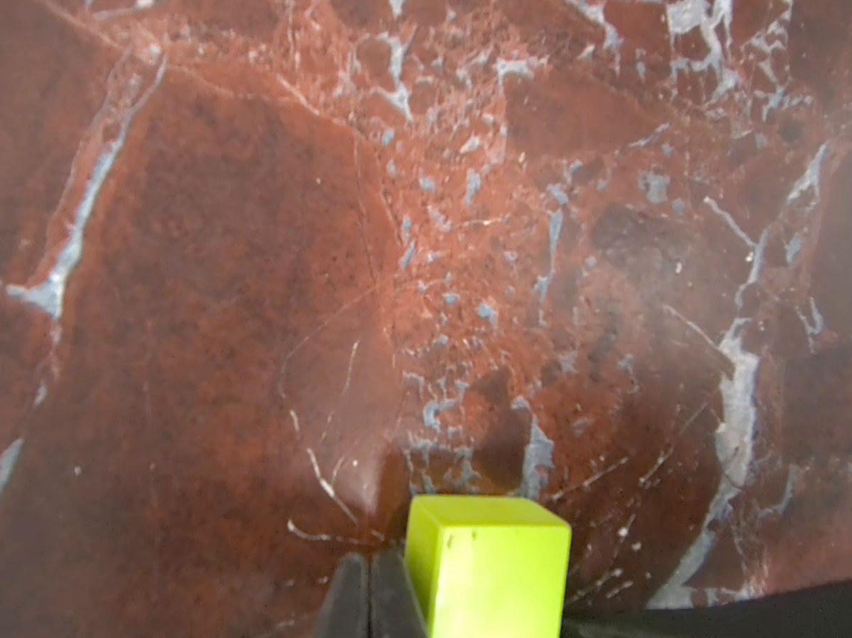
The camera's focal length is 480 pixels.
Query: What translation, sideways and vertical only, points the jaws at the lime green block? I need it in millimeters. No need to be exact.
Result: right: 21, up: 9
